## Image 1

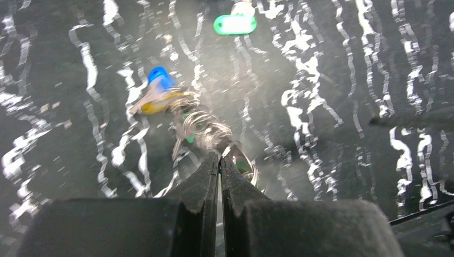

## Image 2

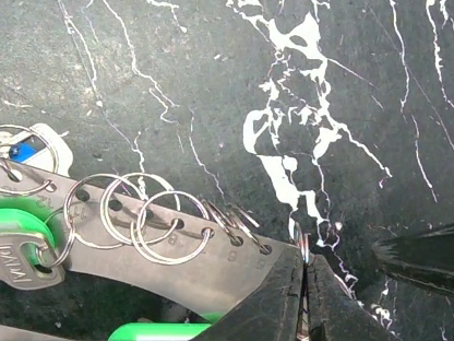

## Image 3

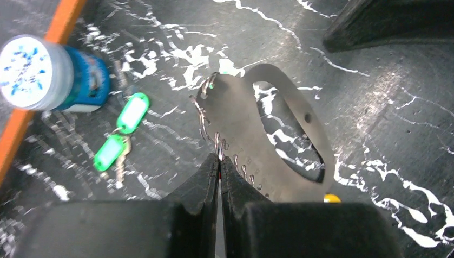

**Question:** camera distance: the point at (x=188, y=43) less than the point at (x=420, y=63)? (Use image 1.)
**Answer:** Yes.

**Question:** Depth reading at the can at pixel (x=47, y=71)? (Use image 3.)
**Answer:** Depth: 19.1 cm.

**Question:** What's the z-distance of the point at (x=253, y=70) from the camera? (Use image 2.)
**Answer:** The point at (x=253, y=70) sits about 22.3 cm away.

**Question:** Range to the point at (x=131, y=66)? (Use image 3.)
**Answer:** About 25.0 cm from the camera.

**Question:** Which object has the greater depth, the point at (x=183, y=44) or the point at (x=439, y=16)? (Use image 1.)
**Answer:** Looks like the point at (x=439, y=16).

